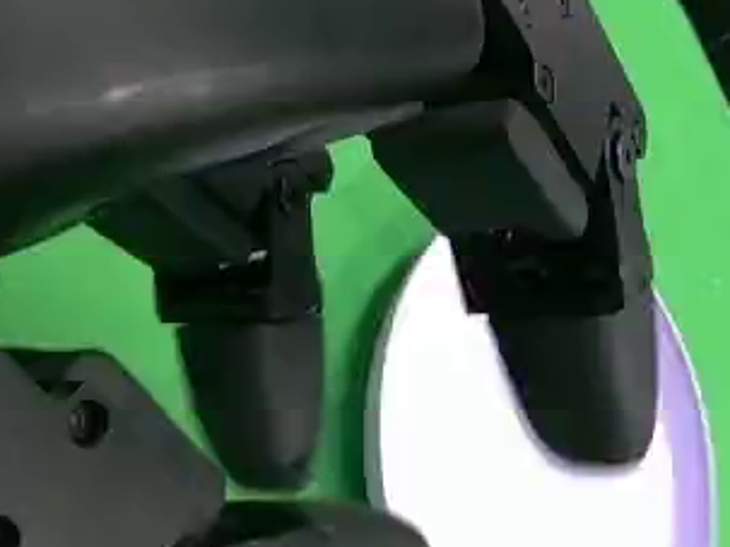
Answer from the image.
**Order pixel [340, 251] and pixel [666, 456] by distance to the camera: which is closest?**
pixel [340, 251]

**Work out how far pixel [721, 174] is from pixel [410, 401]. Report lengths in millimetres.**
around 330 mm

**What depth does the camera see pixel [408, 220] at? Report lengths in millimetres.**
around 345 mm

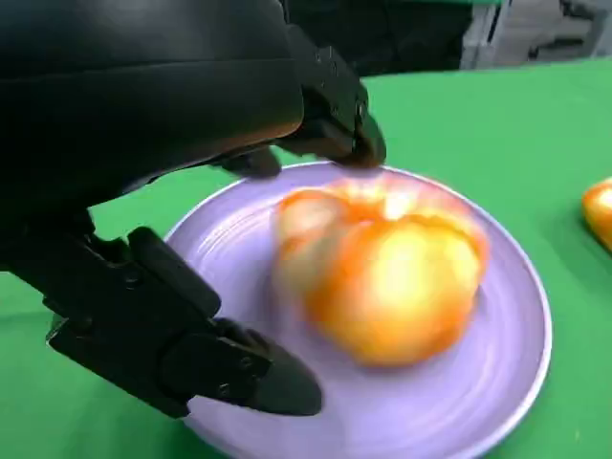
**Order pixel [549, 295] and the bread at pixel [382, 273] by distance to the camera: which is closest?**
the bread at pixel [382, 273]

**Work out how far the plate at pixel [507, 383] is from pixel [574, 429]. Report lengths in millimetres.**
around 32 mm

**What depth does the camera see the plate at pixel [507, 383] at? Report lengths in millimetres.**
around 156 mm

